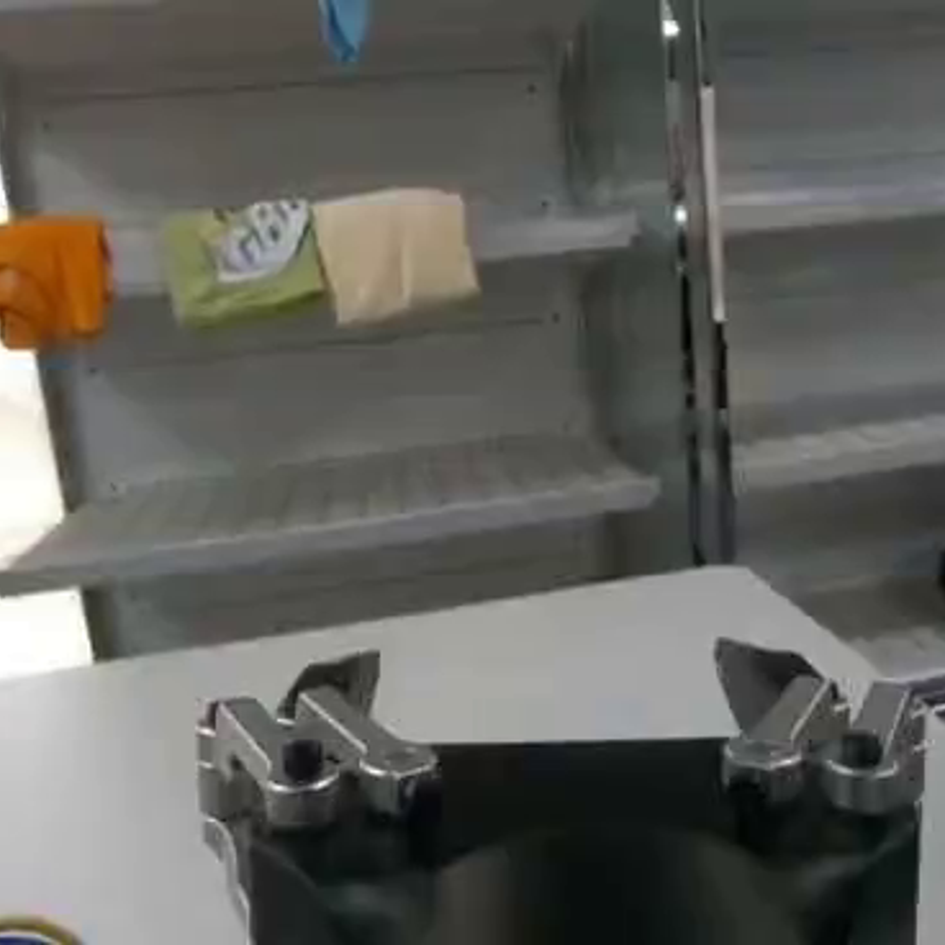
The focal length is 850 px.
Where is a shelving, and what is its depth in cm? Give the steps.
Position in the image: (183, 527)
Opposite edges: (35, 546), (628, 468)
Apparent span = sqrt((628 - 35)^2 + (546 - 468)^2) = 598 px
Physical span: about 87.2 cm
Distance = focal length * physical span / apparent span = 850 * 87.2 / 598 = 123.9 cm
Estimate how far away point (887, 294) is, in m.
1.615
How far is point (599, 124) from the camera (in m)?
1.313
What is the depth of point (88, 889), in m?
0.375
